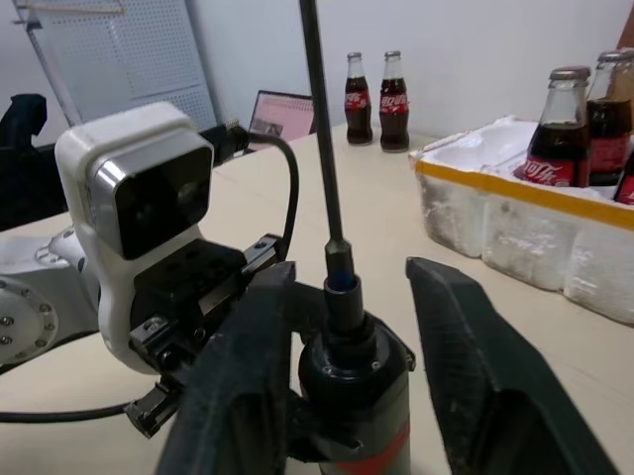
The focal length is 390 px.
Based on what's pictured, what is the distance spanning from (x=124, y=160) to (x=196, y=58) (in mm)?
1504

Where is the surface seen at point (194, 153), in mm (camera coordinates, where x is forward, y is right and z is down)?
(145, -45, -31)

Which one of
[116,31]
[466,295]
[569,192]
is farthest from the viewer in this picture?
[116,31]

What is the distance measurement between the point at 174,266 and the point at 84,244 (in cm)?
3.7

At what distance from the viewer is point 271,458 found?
0.066 metres

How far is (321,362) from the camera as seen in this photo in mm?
133

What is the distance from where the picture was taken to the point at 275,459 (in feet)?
0.222

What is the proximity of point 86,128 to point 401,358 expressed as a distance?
13.2 cm

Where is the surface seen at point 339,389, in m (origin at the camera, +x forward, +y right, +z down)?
(0.127, 0.008, 0.050)

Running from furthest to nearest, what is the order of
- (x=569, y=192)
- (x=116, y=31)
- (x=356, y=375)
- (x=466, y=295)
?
(x=116, y=31) > (x=569, y=192) > (x=356, y=375) > (x=466, y=295)

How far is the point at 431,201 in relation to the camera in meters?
0.420

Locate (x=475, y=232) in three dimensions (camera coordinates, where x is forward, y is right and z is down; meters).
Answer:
(0.388, 0.160, -0.004)

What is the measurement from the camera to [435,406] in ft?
0.246

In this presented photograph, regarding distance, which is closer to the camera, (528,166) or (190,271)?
(190,271)

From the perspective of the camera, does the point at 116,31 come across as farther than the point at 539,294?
Yes

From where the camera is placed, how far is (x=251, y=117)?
1327 mm

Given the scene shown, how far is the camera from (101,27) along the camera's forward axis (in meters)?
1.235

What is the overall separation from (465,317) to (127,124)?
0.415ft

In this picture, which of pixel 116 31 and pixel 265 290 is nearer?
pixel 265 290

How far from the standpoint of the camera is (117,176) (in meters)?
0.122

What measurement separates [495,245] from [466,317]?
13.20 inches

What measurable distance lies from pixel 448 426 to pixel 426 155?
1.288ft

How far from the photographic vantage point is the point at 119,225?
0.132m
